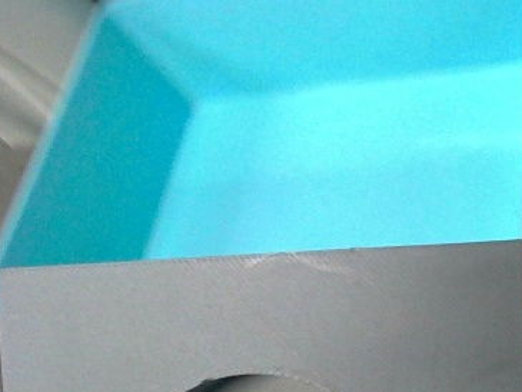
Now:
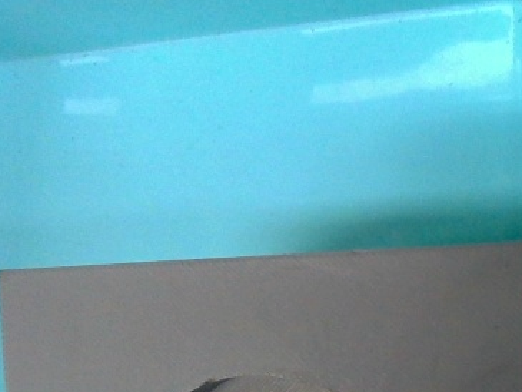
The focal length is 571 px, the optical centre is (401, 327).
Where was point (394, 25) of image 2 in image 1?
[481, 76]
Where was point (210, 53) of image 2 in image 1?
[374, 90]
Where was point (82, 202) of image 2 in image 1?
[288, 167]
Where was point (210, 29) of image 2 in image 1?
[376, 77]
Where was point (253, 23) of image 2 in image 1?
[401, 74]
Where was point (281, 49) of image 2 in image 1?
[414, 88]
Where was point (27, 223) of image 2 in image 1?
[255, 178]
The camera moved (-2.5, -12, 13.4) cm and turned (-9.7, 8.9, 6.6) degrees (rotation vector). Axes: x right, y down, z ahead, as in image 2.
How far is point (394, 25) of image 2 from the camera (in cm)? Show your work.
Same point in image 1: (481, 76)
Lens distortion: small
Without the rotation = (481, 76) rotated by (9.7, -8.9, -6.6) degrees = (357, -51)
Disparity in y = -51 - 25 = -76 px
Pixels from centre = -51 - 327 = -378 px
Depth = (focal length * move down - pixels from centre * move ahead) / disparity = (571 * (-12) - (-378) * 13.4) / (-76) = (-6852 - (-5065.2)) / (-76) = -1786.8 / (-76) = 23.5 cm
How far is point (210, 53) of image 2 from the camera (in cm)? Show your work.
Same point in image 1: (374, 90)
Lens distortion: small
Without the rotation = (374, 90) rotated by (9.7, -8.9, -6.6) degrees = (240, -30)
Disparity in y = -30 - 53 = -83 px
Pixels from centre = -30 - 327 = -357 px
Depth = (focal length * move down - pixels from centre * move ahead) / disparity = (571 * (-12) - (-357) * 13.4) / (-83) = (-6852 - (-4783.8)) / (-83) = -2068.2 / (-83) = 24.9 cm
